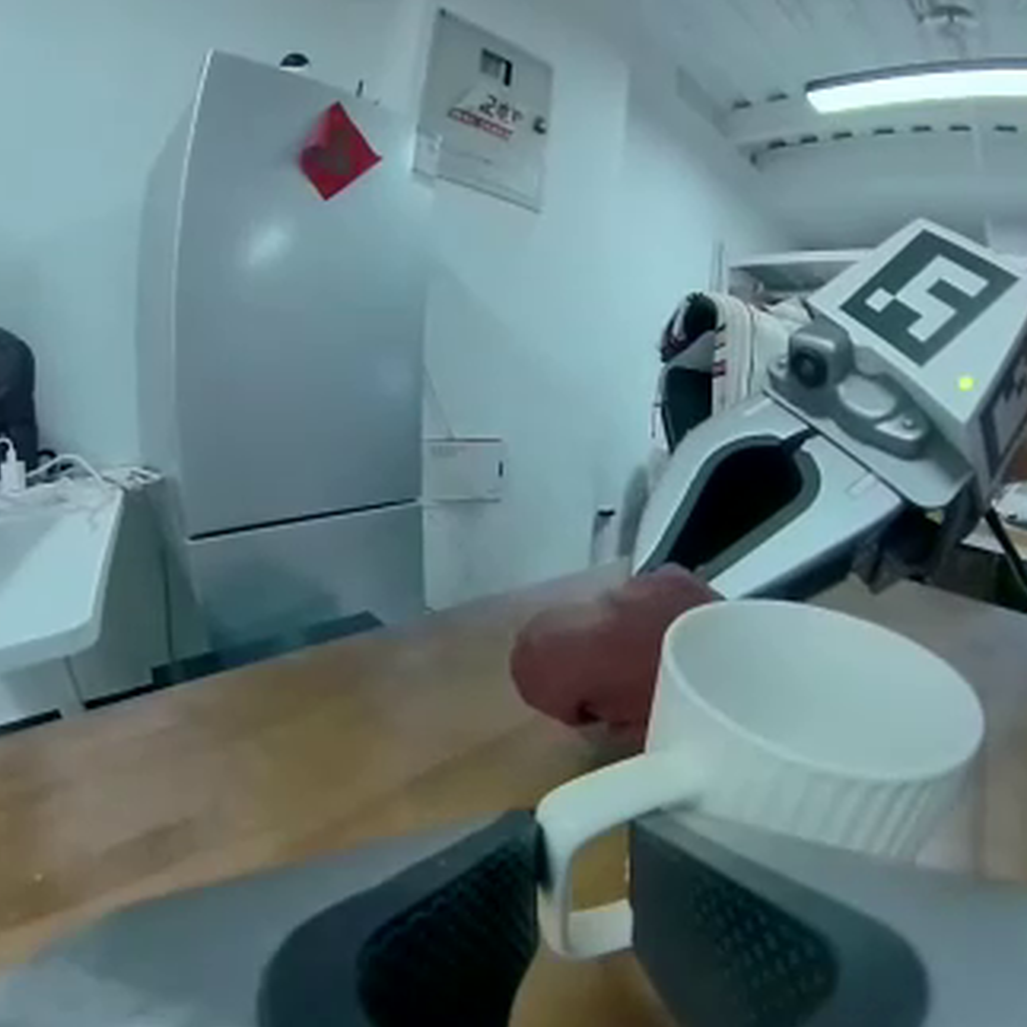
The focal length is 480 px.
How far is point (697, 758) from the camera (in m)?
0.106
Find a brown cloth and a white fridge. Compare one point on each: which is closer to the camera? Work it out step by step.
Brown cloth: at (583, 659), depth ≈ 16.5 cm
White fridge: at (281, 322), depth ≈ 73.9 cm
Compare the depths: 16.5 < 73.9
Closer: brown cloth
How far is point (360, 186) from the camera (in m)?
0.748
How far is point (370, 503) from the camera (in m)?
0.997
